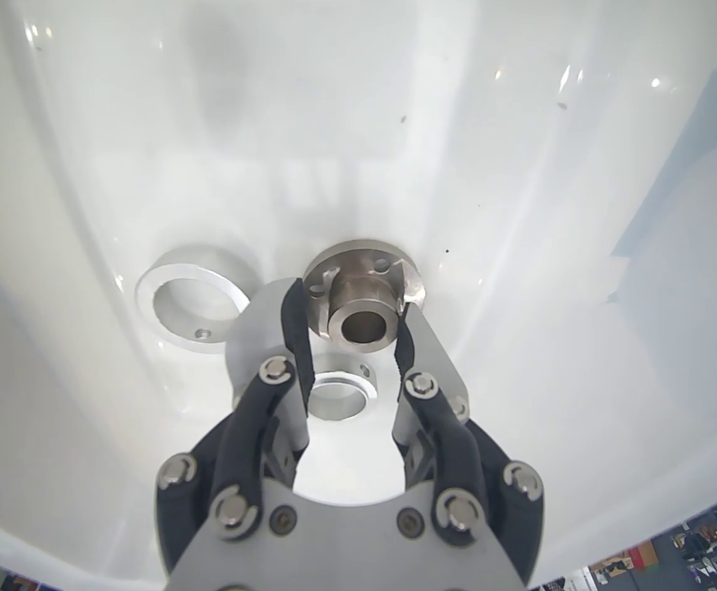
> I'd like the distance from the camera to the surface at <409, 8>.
8.5 cm
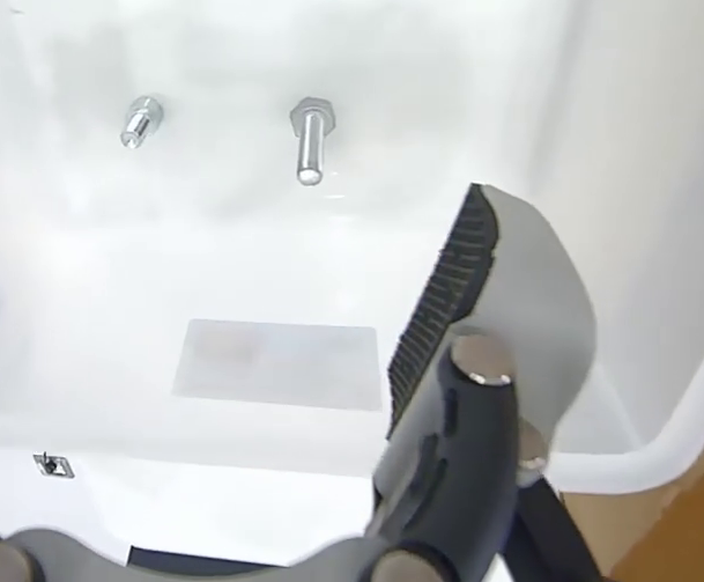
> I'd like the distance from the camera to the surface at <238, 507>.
36.8 cm
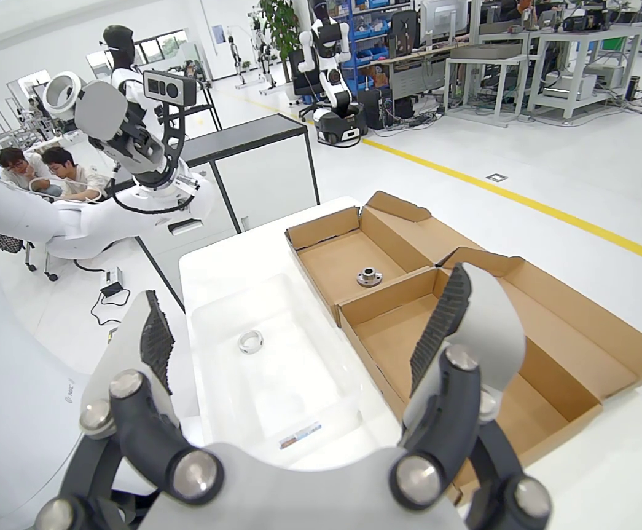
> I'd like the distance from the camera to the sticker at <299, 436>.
42.8 cm
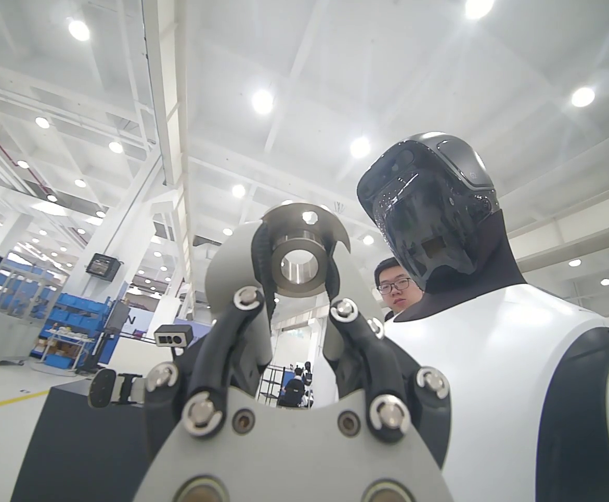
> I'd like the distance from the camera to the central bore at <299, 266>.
14.3 cm
